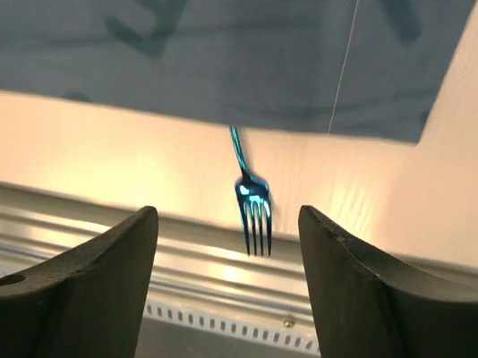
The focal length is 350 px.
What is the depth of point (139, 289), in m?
0.118
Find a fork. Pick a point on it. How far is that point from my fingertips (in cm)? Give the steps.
Where the fingertips would meet: at (227, 210), depth: about 14.9 cm
Fork: at (252, 192), depth: about 25.0 cm
Ahead = object depth - fingertip depth = 25.0 - 14.9 = 10.1 cm
Right of the fingertips: about 1.6 cm
Down from the fingertips: about 0.1 cm
Distance = sqrt(ahead^2 + right^2 + down^2) = sqrt(10.1^2 + 1.6^2 + 0.1^2) = 10.2 cm
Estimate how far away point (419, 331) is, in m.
0.055
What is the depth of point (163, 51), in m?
0.200
